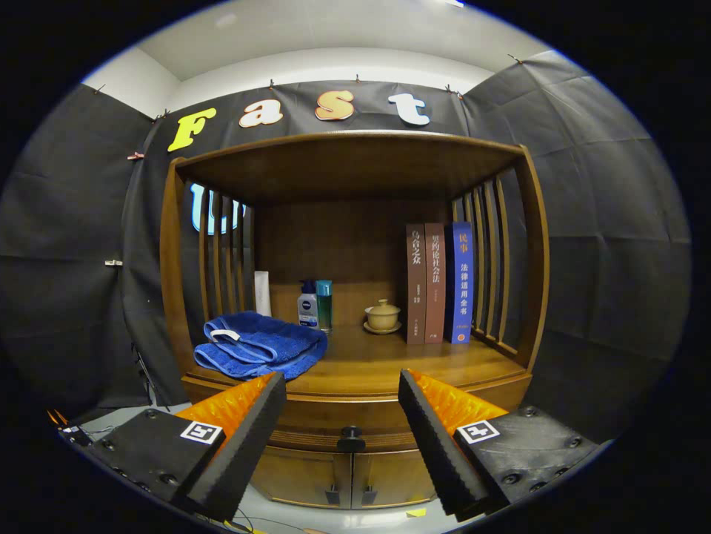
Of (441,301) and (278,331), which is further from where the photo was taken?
(441,301)

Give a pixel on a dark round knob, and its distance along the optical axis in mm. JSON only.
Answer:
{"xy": [351, 437], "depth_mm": 231}

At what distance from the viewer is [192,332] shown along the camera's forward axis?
944 mm

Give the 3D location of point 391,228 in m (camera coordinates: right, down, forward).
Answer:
(0.094, -0.117, 0.621)

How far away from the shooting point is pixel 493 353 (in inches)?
14.07

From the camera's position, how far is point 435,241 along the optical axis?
45.8 cm

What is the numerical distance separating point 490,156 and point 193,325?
128.5 cm

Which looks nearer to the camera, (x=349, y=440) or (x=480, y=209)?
(x=349, y=440)

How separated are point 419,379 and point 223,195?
51.9cm

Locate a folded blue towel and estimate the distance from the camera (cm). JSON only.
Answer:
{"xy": [261, 343], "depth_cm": 32.1}

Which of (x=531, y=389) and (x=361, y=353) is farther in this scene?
(x=531, y=389)

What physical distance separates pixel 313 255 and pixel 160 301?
3.105 feet

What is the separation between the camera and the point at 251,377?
281 millimetres

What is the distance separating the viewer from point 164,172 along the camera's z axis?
0.885 meters

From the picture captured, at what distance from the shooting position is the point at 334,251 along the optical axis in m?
0.624

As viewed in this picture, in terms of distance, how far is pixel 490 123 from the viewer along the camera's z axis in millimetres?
915

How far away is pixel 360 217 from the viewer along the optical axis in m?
0.622

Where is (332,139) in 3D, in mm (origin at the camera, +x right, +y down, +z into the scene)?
(-28, -190, 274)

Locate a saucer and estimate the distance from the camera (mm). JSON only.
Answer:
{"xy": [387, 331], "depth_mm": 520}

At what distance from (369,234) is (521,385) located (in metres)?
0.515
